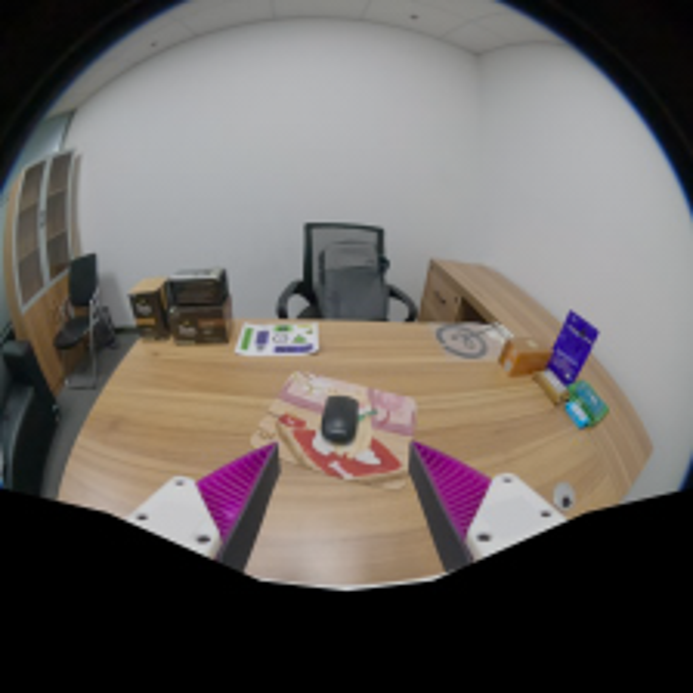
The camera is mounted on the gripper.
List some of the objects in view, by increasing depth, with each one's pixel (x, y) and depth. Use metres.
colorful mouse pad: [378, 456], 0.404 m
black computer mouse: [341, 413], 0.440 m
brown cardboard box: [150, 298], 0.517 m
purple package: [576, 338], 0.543 m
brown cardboard box: [190, 323], 0.559 m
brown cardboard box: [521, 354], 0.574 m
white printed paper: [276, 338], 0.648 m
black mesh office chair: [354, 252], 1.257 m
black chair: [320, 239], 1.295 m
wooden cabinet: [443, 298], 1.331 m

